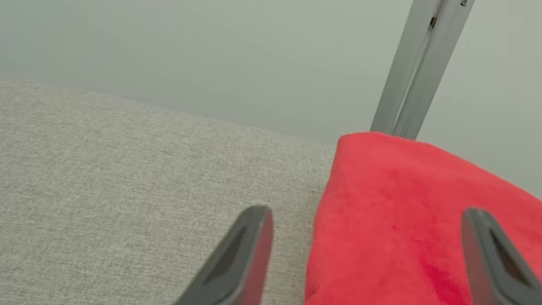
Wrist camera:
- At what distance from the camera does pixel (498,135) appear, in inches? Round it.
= 28
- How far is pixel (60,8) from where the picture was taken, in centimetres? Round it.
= 69
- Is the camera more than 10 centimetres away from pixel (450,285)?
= Yep.
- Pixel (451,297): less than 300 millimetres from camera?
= Yep.
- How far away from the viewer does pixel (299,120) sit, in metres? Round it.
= 0.73
